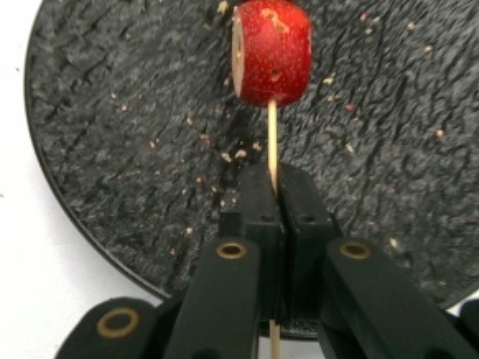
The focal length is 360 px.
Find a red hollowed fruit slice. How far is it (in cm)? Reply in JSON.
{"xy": [272, 60], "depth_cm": 9.5}
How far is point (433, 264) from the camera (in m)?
0.121
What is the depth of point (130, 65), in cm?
14.4
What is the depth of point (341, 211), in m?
0.133
